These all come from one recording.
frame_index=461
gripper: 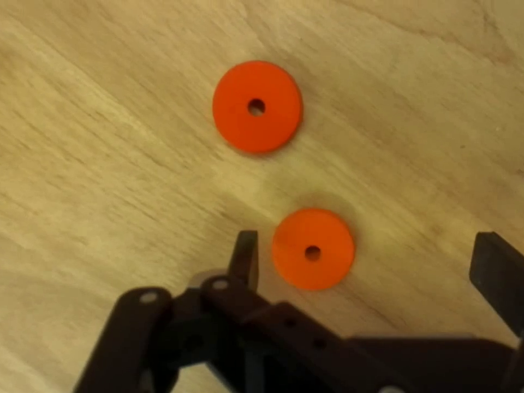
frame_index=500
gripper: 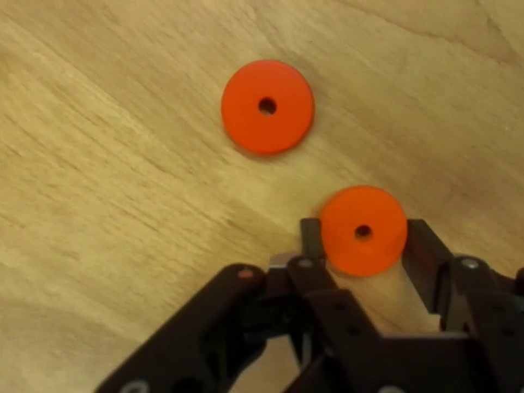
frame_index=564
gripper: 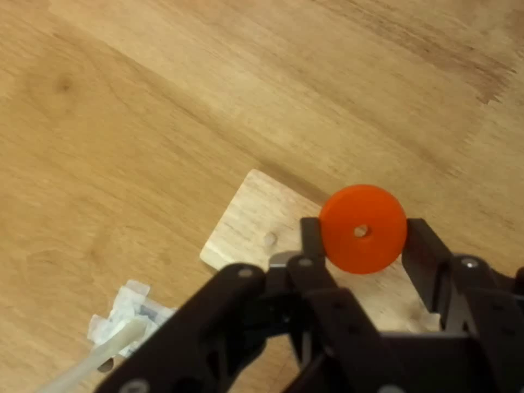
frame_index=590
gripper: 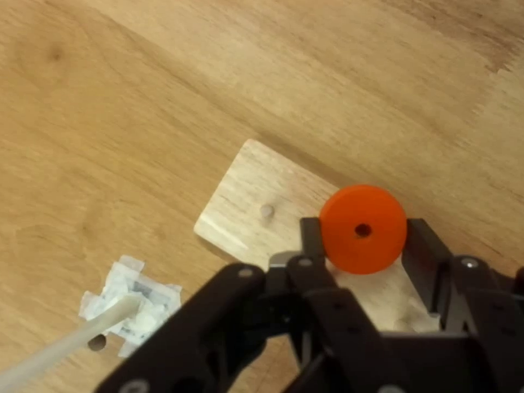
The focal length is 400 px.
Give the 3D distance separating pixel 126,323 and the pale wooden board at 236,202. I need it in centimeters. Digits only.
8.1
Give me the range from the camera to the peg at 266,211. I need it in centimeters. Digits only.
19.2
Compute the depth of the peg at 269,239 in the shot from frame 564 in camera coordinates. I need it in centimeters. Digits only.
20.0
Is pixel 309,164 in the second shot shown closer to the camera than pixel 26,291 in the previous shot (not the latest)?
yes
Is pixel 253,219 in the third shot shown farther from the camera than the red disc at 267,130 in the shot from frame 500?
yes
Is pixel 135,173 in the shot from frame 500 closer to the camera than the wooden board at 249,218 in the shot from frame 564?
yes
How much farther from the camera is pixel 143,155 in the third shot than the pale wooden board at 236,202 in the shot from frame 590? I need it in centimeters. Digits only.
2.9
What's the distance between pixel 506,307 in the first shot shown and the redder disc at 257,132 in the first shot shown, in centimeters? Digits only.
11.1
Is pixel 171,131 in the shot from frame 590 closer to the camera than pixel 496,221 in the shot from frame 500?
no
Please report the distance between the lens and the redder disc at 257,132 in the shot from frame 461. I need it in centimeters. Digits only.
16.4
